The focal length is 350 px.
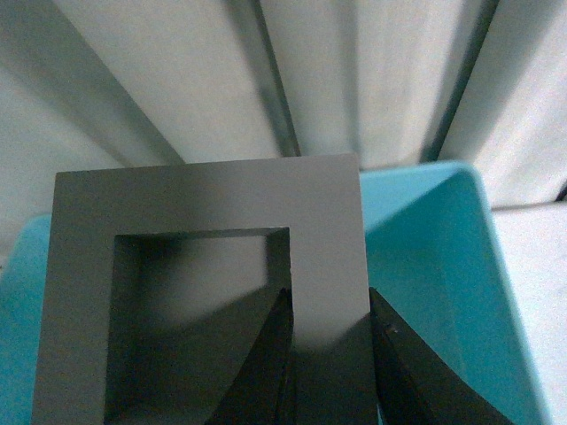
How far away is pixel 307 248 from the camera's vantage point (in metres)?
0.09

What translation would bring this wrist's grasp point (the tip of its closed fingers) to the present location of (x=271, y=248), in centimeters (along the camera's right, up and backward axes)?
(-1.2, 1.3, -0.8)

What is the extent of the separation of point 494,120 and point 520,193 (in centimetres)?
12.3

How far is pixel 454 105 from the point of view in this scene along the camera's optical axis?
0.18 m

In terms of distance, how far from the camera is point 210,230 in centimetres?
9.4

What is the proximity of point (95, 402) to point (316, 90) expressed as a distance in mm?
140

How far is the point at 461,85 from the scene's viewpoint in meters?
0.17

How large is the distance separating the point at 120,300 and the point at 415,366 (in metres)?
0.08

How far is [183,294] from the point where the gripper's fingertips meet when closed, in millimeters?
39

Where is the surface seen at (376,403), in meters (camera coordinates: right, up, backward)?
(0.022, -0.044, -0.083)

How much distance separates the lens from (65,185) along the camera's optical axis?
100 mm

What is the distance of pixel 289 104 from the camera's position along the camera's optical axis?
172 millimetres

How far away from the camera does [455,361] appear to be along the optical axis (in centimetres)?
23.3

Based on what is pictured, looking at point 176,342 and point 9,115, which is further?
point 9,115

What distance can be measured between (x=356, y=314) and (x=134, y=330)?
0.07m

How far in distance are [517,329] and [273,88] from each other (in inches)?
6.06

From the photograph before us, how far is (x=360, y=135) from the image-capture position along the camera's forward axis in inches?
7.21

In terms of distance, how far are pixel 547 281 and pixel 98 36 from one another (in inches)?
11.98

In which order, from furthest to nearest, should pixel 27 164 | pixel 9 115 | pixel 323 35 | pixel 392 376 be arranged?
1. pixel 27 164
2. pixel 9 115
3. pixel 323 35
4. pixel 392 376

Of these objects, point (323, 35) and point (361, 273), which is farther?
point (323, 35)

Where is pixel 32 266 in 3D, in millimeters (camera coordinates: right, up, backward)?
(-178, -35, -248)

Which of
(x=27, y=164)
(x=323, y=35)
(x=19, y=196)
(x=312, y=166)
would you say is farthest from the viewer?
(x=19, y=196)

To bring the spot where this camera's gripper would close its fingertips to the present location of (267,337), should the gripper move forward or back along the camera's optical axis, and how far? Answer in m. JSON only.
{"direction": "back", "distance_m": 0.023}

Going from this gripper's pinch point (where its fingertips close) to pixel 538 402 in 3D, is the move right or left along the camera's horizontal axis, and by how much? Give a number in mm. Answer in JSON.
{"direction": "right", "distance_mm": 91}

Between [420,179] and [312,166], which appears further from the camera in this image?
[420,179]

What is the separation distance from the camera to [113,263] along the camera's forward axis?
9.4 cm

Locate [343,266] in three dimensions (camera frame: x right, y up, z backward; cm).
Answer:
(1.5, -1.2, -8.9)
